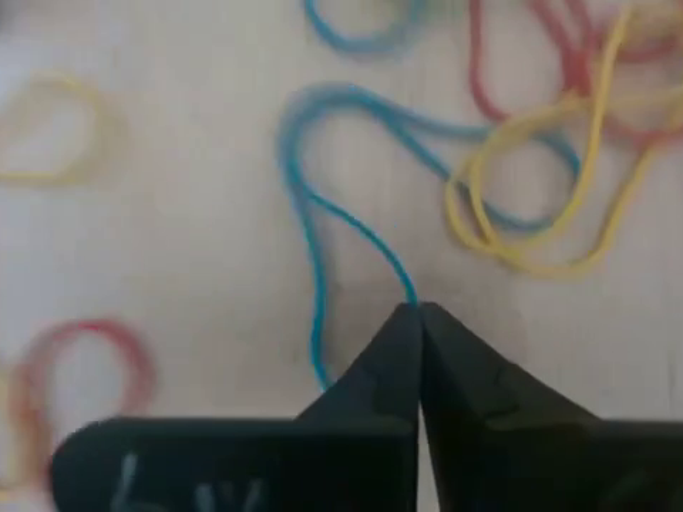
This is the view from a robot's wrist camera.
the depth at the point at (598, 222)? 11.4 cm
Tell me: the point at (97, 451) or the point at (450, 151), which is nearer the camera? The point at (97, 451)
Based on this photo, what's the distance between the point at (450, 151) and the point at (679, 300)? 7.0 cm
What's the distance to the point at (636, 350) from the camera position? 11.3 cm
Quick check: how far is the point at (97, 451) from the point at (636, 350)? 12.3 cm
Tell me the distance from the camera to the point at (660, 387). 11.3 cm
Depth reading at the point at (679, 300)? 11.2 cm
